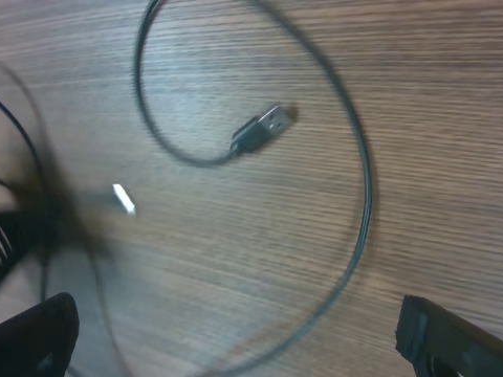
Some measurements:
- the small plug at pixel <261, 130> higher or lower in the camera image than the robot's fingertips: Higher.
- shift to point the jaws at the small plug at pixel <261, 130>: Right by 0 in, up by 1 in.
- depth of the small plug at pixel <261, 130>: 7 in.
